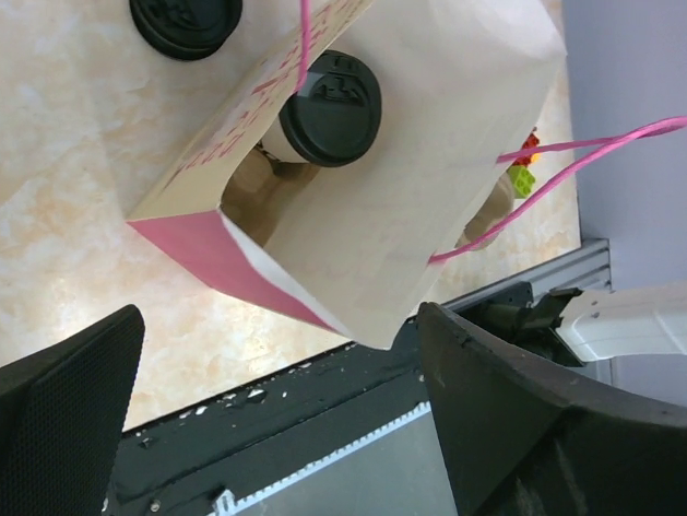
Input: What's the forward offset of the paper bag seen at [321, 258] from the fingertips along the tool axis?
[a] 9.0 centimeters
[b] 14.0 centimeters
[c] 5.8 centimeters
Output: [b] 14.0 centimeters
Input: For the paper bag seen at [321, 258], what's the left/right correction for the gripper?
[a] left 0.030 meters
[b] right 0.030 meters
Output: [b] right 0.030 meters
